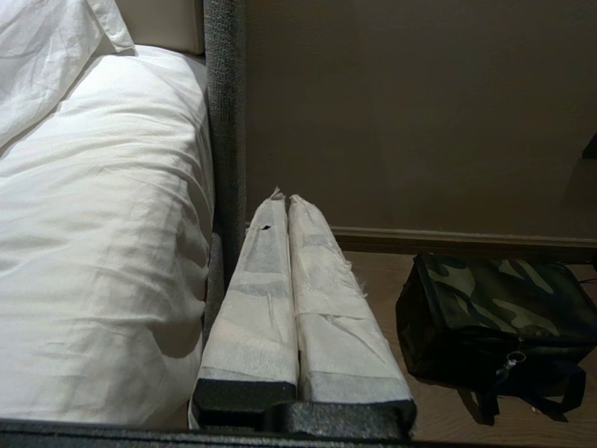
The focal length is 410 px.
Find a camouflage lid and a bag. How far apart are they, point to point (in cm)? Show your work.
Camouflage lid: at (518, 297), depth ≈ 76.6 cm
Bag: at (502, 324), depth ≈ 71.9 cm
Difference across the image ≈ 7.3 cm
Depth difference = 76.6 − 71.9 = 4.7 cm
Distance = √(difference across the image² + depth difference²) = √(7.3² + 4.7²) = 8.7 cm
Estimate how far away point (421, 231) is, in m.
1.039
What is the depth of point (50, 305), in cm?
26.5
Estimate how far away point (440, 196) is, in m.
0.960
